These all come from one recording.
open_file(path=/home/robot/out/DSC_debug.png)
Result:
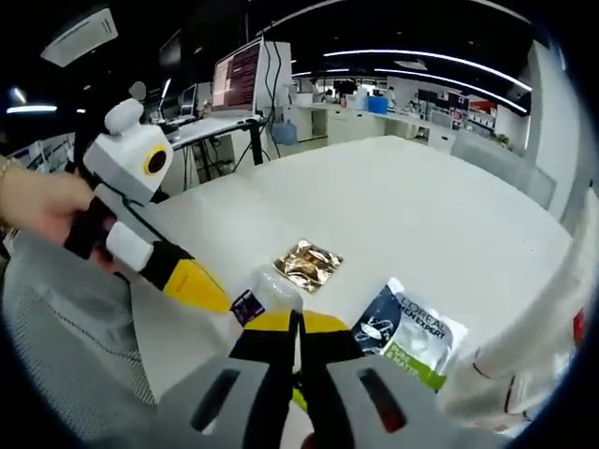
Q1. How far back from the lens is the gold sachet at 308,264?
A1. Somewhere near 232 millimeters.

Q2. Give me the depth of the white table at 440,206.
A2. 327 millimeters, roughly.

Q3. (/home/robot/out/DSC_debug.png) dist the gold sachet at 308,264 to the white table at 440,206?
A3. Around 308 millimeters, point to point.

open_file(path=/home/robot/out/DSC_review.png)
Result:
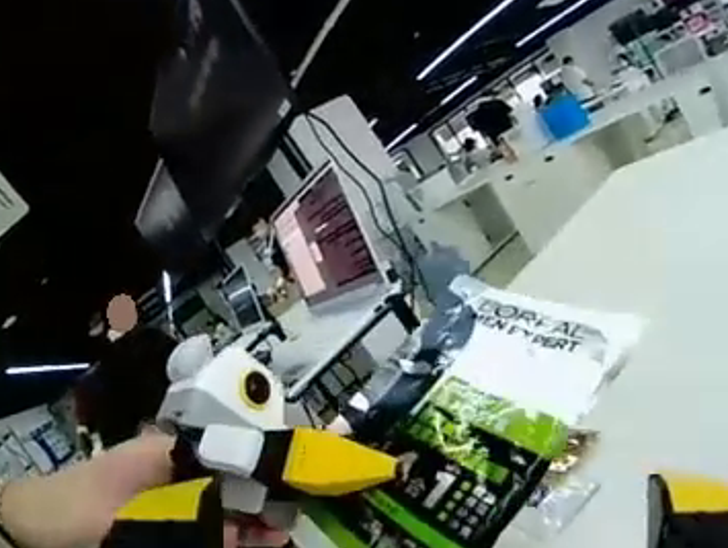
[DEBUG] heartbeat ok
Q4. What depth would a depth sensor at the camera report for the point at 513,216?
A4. Approximately 3072 millimeters.

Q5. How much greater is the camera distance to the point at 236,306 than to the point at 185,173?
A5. It's 798 millimeters deeper.

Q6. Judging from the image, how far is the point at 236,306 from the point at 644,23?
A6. Around 5128 millimeters.

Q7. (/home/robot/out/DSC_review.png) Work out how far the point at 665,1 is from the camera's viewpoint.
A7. 3080 millimeters, roughly.

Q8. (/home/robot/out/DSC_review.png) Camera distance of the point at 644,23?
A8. 3584 millimeters, roughly.

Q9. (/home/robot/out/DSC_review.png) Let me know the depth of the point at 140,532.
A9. I'd estimate 77 millimeters.

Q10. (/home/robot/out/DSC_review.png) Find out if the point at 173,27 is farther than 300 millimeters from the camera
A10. yes

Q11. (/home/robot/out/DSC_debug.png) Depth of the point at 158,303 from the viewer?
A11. 180 millimeters from the camera.

